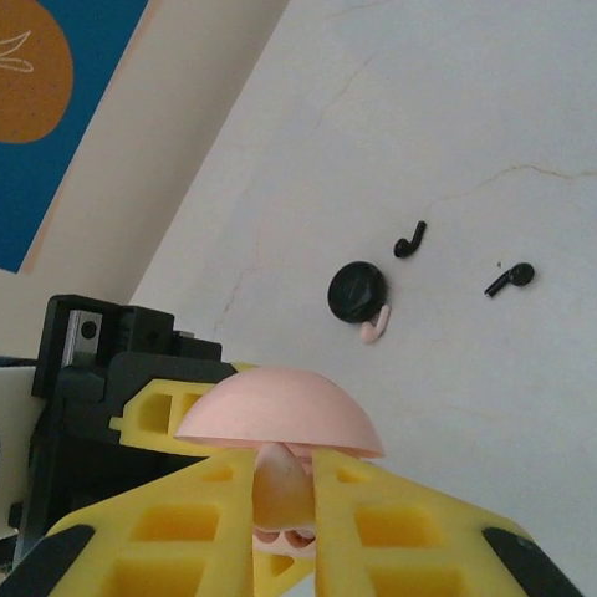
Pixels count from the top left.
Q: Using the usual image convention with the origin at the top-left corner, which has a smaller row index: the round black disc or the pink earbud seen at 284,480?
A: the round black disc
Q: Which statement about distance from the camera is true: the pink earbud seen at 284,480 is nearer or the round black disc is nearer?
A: the pink earbud is nearer
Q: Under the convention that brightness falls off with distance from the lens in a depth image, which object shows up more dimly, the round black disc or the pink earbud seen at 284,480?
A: the round black disc
